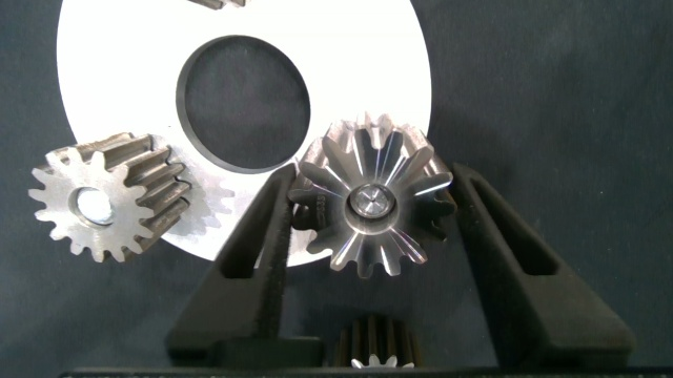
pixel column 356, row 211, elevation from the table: 37 mm
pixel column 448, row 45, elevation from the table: 0 mm
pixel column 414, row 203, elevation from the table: 40 mm
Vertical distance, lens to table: 133 mm
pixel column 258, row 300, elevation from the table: 76 mm
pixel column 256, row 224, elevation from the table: 49 mm
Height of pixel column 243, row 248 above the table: 58 mm
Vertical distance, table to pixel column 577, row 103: 0 mm
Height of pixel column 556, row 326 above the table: 79 mm
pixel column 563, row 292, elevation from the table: 71 mm
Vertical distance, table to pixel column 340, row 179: 40 mm
